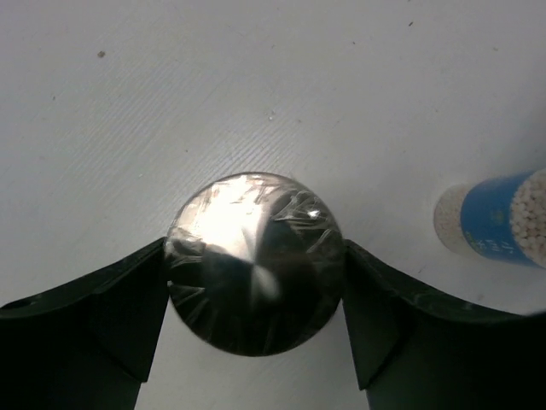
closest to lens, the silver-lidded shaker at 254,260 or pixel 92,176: The silver-lidded shaker at 254,260
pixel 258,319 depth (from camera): 12.0 cm
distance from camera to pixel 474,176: 27.4 cm
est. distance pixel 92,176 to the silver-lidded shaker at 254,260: 22.0 cm
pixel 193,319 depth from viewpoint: 12.2 cm
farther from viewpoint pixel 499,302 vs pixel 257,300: Pixel 499,302
